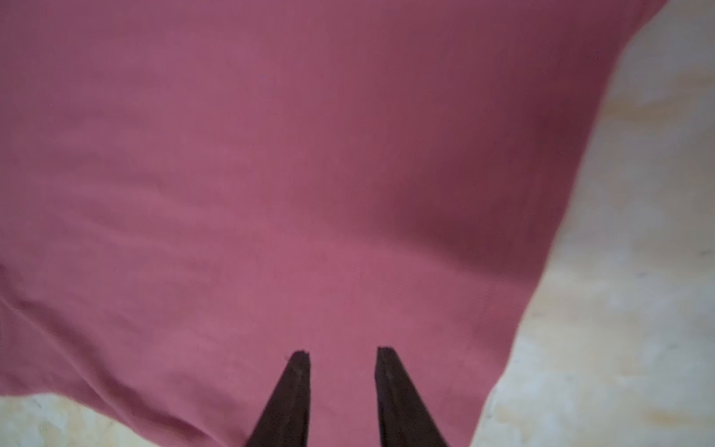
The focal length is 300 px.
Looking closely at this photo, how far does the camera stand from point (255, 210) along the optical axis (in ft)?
0.520

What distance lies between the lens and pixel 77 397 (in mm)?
211

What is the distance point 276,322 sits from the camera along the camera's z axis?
0.169 meters

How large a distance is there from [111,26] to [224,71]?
77mm

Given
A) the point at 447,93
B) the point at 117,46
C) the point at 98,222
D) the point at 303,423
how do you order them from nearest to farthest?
the point at 303,423 → the point at 447,93 → the point at 117,46 → the point at 98,222

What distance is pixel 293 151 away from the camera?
0.491 feet

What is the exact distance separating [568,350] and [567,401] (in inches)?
0.95

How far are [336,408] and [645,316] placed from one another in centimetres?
15.5

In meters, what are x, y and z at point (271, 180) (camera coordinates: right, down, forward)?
(-0.046, -0.022, 0.154)

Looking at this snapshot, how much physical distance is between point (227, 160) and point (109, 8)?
10.7cm

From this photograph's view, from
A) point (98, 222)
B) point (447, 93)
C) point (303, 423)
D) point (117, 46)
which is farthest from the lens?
point (98, 222)

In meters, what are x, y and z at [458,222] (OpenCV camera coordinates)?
(0.048, -0.001, 0.145)

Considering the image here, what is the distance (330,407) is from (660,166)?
7.51 inches

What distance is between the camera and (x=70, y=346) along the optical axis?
0.202 meters

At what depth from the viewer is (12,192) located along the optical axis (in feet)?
0.615

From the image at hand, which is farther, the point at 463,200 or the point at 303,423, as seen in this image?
the point at 463,200

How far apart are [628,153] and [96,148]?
0.276m

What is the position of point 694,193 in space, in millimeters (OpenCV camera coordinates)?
(138, -12, 129)

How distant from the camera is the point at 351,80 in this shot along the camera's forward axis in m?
0.140

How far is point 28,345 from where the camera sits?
21.1 cm

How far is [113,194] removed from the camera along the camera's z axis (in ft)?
0.566

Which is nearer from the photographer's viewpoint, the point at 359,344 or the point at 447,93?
the point at 447,93
